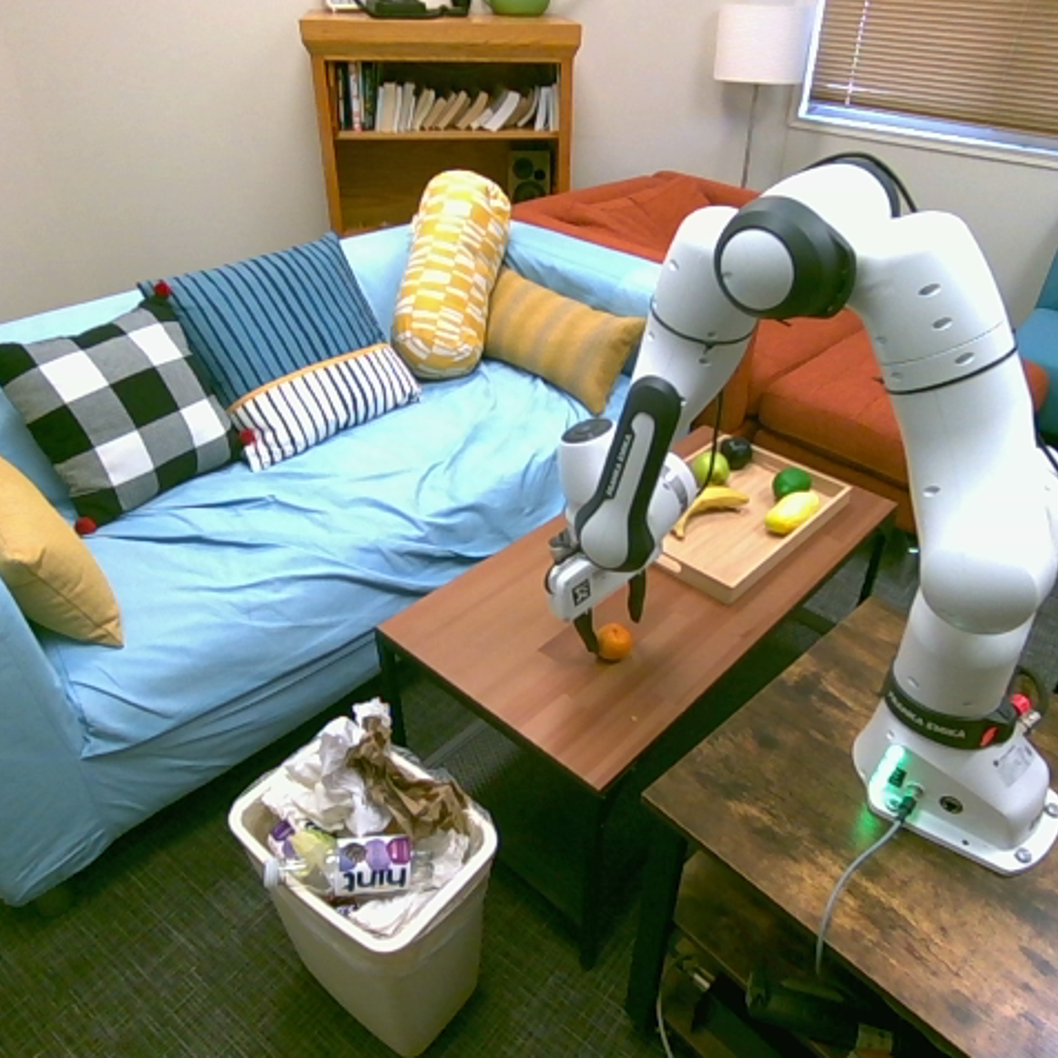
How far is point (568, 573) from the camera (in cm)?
115.9
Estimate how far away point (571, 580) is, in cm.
116.1
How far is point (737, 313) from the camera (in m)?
0.88
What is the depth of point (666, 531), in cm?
103.8
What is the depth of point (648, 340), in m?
0.94
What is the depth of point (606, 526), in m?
1.01
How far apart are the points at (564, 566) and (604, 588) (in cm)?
8.1
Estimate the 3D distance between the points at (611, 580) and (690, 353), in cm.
40.6
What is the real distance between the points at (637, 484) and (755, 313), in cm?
21.8
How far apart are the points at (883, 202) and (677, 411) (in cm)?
27.0
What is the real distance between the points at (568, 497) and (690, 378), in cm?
27.4
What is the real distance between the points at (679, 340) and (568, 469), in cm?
25.5
